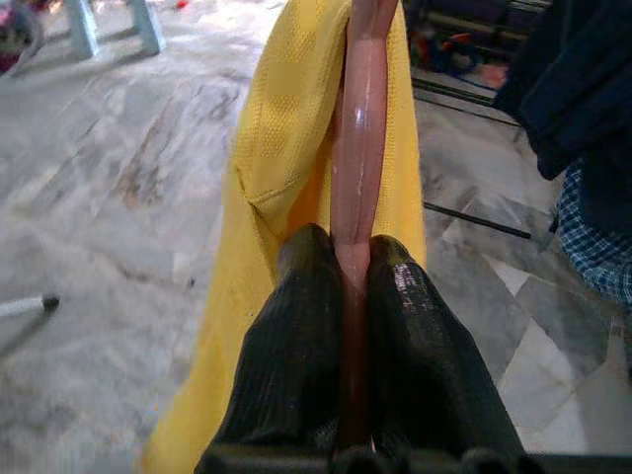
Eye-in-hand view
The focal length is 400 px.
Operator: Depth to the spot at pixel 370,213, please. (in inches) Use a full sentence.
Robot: The range from the camera to the spot at pixel 370,213 is 3.3 in.
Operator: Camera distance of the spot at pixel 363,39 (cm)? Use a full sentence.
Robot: The camera is separated from the spot at pixel 363,39 by 7.8 cm.
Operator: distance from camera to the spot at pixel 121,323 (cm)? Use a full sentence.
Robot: Measured from the camera, the spot at pixel 121,323 is 85.6 cm away.
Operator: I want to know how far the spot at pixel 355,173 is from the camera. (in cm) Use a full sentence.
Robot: The camera sees the spot at pixel 355,173 at a depth of 8.3 cm.
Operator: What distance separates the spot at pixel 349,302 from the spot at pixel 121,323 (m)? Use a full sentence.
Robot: Measured in 3D, the distance from the spot at pixel 349,302 to the spot at pixel 121,323 is 0.905 m.
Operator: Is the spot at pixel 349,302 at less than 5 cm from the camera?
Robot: no
